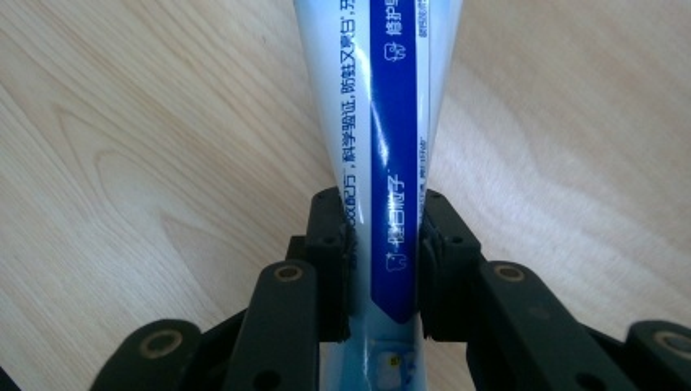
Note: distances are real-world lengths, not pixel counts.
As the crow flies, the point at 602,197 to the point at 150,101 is 19.4 cm.
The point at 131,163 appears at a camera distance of 15.7 cm.
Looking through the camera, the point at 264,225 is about 15.0 cm away.
